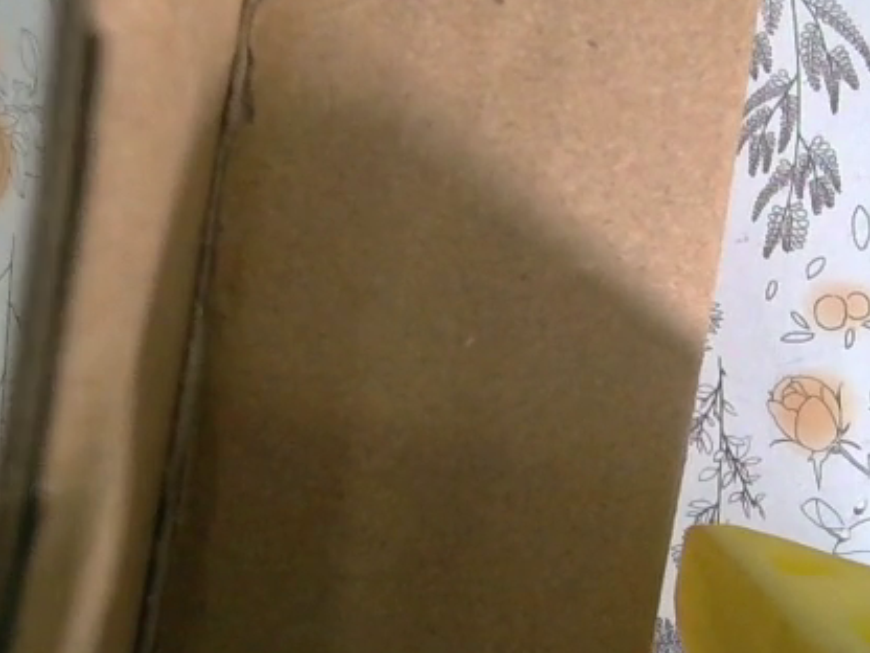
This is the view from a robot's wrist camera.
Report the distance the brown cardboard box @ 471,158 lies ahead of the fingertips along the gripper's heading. About 0.010 m.
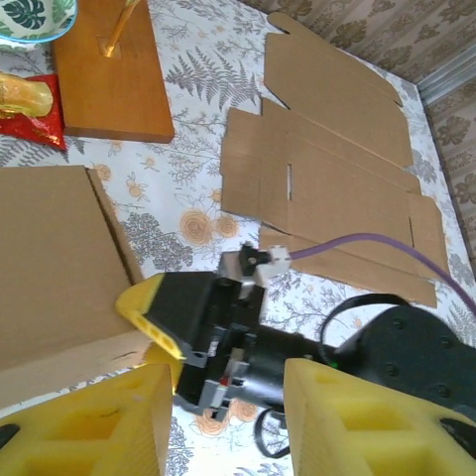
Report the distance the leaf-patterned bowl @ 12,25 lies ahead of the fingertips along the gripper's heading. About 0.366 m.
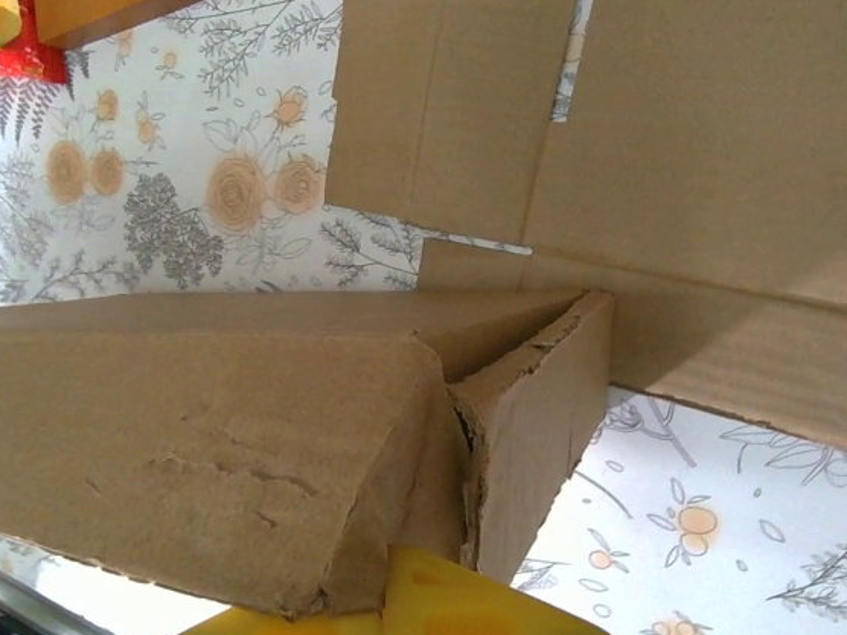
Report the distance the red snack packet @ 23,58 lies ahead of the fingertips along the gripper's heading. About 0.341 m.
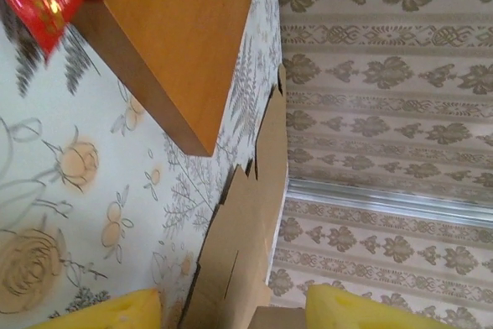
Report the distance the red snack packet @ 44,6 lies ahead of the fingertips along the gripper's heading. About 0.022 m.
